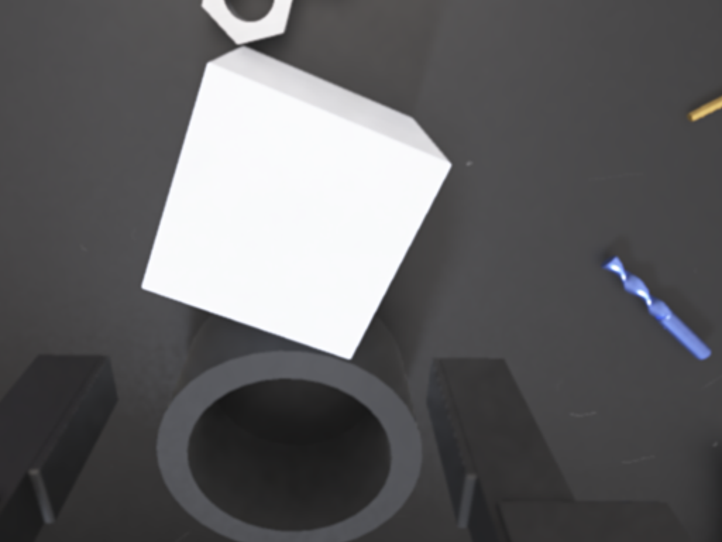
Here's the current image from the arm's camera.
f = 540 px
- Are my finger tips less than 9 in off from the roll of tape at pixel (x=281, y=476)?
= Yep
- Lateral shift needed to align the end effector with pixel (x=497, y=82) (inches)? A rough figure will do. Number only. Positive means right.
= +3
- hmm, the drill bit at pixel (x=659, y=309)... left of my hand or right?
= right
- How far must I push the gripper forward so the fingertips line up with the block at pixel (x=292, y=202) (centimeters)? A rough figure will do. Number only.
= 5
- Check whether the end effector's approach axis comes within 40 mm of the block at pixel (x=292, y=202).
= Yep
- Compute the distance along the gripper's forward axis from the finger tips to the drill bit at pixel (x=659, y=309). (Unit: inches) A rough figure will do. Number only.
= 4
